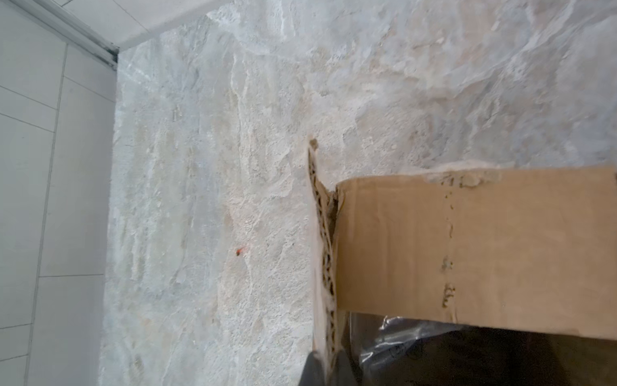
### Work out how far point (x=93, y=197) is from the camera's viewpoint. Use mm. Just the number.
501

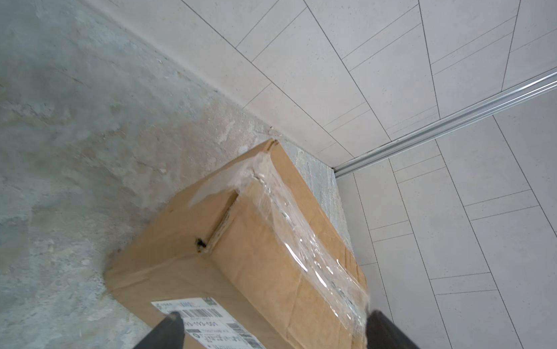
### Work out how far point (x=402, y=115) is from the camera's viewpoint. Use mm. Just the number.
634

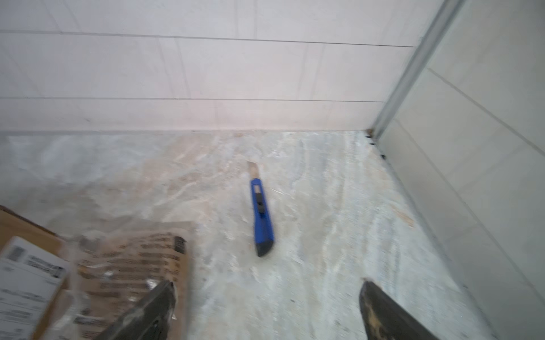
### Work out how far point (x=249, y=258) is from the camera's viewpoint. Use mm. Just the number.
325

